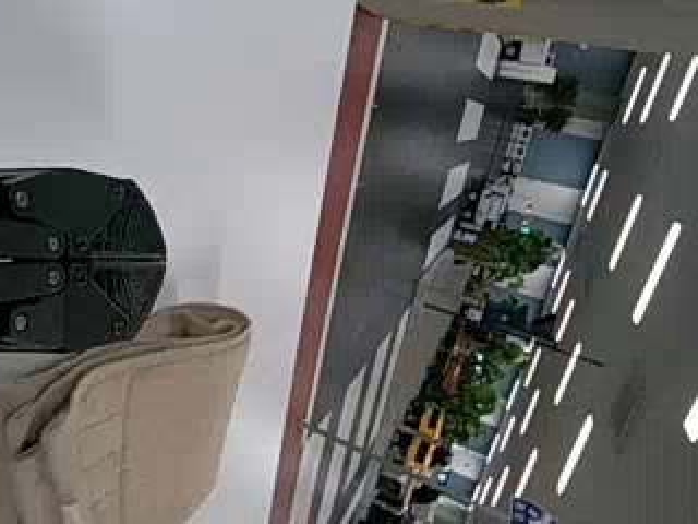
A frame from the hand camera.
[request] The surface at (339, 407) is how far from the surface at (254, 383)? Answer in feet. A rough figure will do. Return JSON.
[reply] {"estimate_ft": 14}
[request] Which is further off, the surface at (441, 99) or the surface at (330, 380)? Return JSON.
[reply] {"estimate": "surface at (441, 99)"}
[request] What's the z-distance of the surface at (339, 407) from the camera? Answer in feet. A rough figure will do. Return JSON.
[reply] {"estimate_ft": 15}
